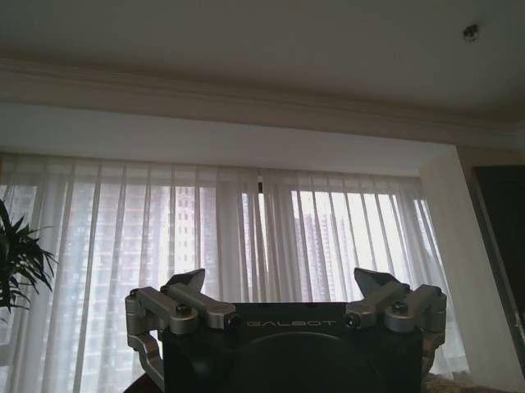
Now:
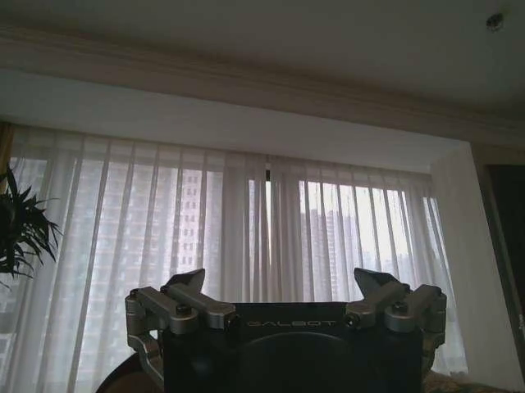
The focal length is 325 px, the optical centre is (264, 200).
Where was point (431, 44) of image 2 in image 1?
[413, 55]
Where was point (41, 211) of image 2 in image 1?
[35, 241]
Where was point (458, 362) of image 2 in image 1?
[460, 362]
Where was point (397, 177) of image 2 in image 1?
[387, 182]
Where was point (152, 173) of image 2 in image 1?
[145, 192]
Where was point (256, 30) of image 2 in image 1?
[241, 50]
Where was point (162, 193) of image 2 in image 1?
[155, 209]
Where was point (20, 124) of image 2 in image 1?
[8, 152]
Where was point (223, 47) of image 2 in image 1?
[210, 67]
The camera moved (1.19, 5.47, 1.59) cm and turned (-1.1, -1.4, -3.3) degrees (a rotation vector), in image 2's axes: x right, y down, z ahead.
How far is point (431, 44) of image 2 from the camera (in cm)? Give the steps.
Same point in image 1: (413, 55)
Lens distortion: small
Corrected for the turn = (413, 55) rotated by (1.1, 1.4, 3.3) degrees = (433, 55)
Disparity in y = 55 − 44 = 11 px
Pixels from centre = 55 − 200 = -145 px
Depth = (focal length × move down − pixels from centre × move ahead) / disparity = (325 × 5.47 − (-145) × 1.59) / 11 = (1777.75 − (-230.55)) / 11 = 2008.3 / 11 = 182.6 cm
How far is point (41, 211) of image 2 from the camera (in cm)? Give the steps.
Same point in image 1: (35, 241)
Lens distortion: small
Corrected for the turn = (35, 241) rotated by (1.1, 1.4, 3.3) degrees = (45, 221)
Disparity in y = 221 − 211 = 10 px
Pixels from centre = 221 − 200 = 21 px
Depth = (focal length × move down − pixels from centre × move ahead) / disparity = (325 × 5.47 − 21 × 1.59) / 10 = (1777.75 − 33.39) / 10 = 1744.36 / 10 = 174.4 cm
